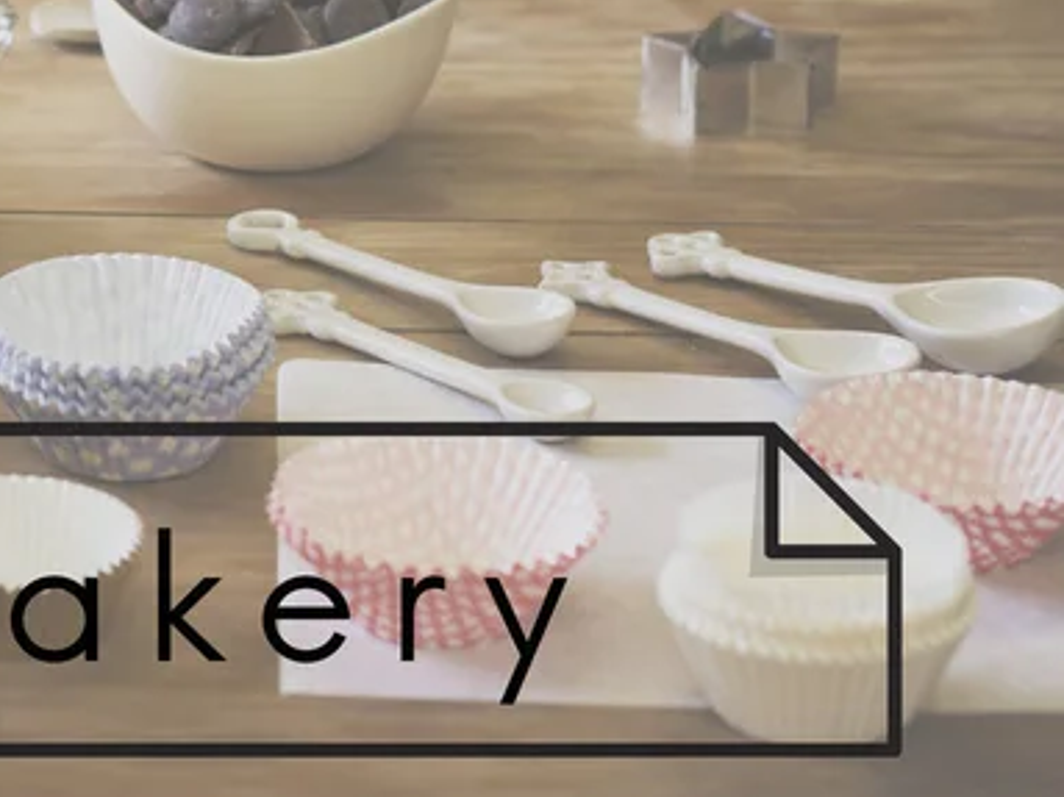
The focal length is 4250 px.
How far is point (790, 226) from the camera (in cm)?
139.2
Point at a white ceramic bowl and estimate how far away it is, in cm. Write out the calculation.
Location: (273, 87)
Endpoints: (109, 73), (431, 87)
Size in the image = sqrt((431 - 109)^2 + (87 - 73)^2) = 322 px
Actual size ≈ 10.6 cm
Distance = focal length * actual size / size in the image = 4250 * 10.6 / 322 = 139.9 cm
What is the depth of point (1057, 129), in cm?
147.8
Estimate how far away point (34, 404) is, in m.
1.199
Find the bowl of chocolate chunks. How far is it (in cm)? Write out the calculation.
Location: (270, 43)
Endpoints: (98, 26), (443, 56)
Size in the image = sqrt((443 - 98)^2 + (56 - 26)^2) = 346 px
Actual size ≈ 11.4 cm
Distance = focal length * actual size / size in the image = 4250 * 11.4 / 346 = 140.0 cm
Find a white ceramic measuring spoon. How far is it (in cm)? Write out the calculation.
Location: (909, 309)
Endpoints: (648, 248), (1059, 337)
Size in the image = sqrt((1059 - 648)^2 + (337 - 248)^2) = 421 px
Actual size ≈ 12.9 cm
Distance = focal length * actual size / size in the image = 4250 * 12.9 / 421 = 130.2 cm
